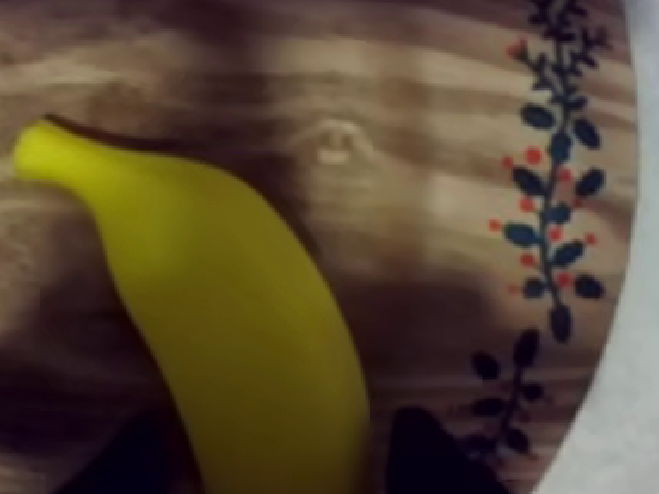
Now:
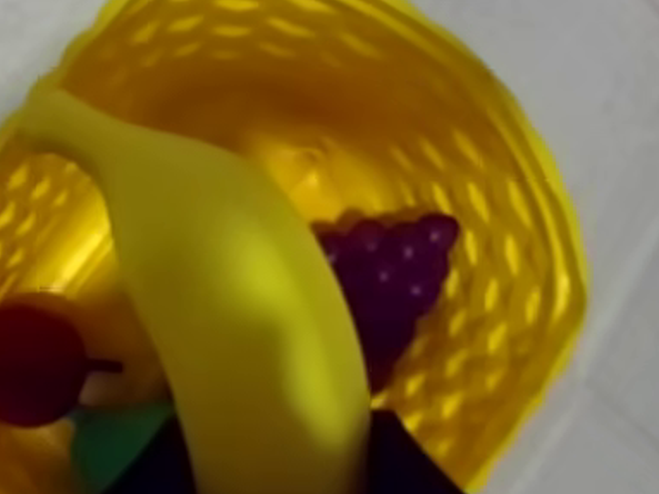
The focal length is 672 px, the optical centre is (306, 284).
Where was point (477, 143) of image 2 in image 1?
out of view
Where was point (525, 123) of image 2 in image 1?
out of view
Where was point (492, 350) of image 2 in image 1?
out of view
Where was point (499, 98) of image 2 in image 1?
out of view
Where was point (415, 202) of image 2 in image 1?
out of view
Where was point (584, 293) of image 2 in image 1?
out of view
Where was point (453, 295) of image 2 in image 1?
out of view
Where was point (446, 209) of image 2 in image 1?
out of view
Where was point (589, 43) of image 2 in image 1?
out of view
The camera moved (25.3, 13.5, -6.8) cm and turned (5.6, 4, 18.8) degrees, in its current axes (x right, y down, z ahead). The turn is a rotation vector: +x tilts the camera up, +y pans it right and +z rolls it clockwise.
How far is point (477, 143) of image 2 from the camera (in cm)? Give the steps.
In image 1: out of view, so can't triangulate
Depth ~ 21.8 cm
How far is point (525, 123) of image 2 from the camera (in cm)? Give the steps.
In image 1: out of view, so can't triangulate
Depth ~ 19.0 cm
